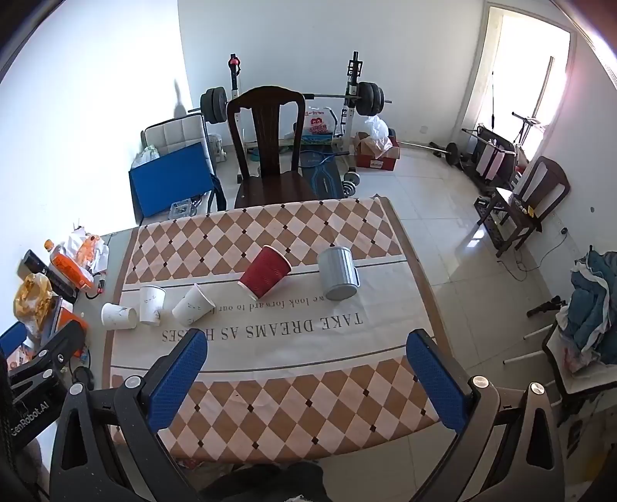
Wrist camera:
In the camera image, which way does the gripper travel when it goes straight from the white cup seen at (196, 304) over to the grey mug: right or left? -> right
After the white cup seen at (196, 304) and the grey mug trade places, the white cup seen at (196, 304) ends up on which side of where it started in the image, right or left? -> right
